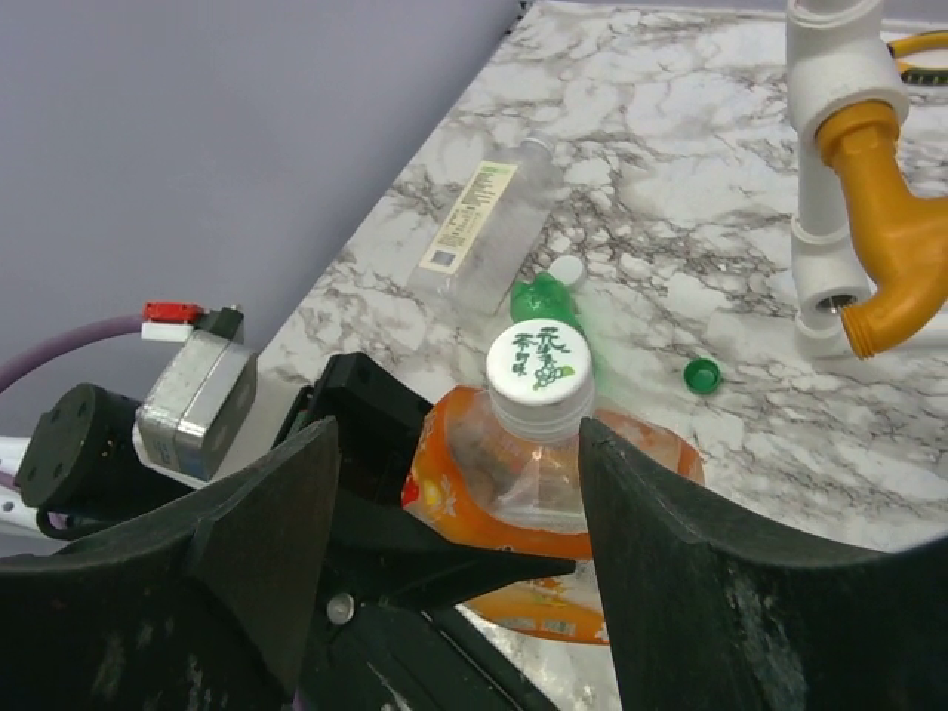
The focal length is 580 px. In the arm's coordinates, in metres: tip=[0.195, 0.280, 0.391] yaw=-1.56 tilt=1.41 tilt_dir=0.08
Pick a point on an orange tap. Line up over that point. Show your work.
Orange tap: at (899, 228)
Where the gripper would land: (522, 487)
Error right in the image ≈ 0.134 m
Error up in the image ≈ 0.080 m
Image right, in the arm's axes = (cos(yaw), sin(yaw)) = (cos(-1.56), sin(-1.56)) = (0.011, -1.000)
Image up, in the arm's axes = (-sin(yaw), cos(yaw)) = (1.000, 0.011)
Move = error right * image right + error up * image up = 0.134 * (0.011, -1.000) + 0.080 * (1.000, 0.011) = (0.081, -0.133) m
New position = tip + move = (0.195, 0.280) + (0.081, -0.133) = (0.276, 0.147) m
Length of the move = sqrt(0.081^2 + (-0.133)^2) = 0.156 m
Lined up before moving (within 0.02 m)? 0.156 >= 0.02, so no
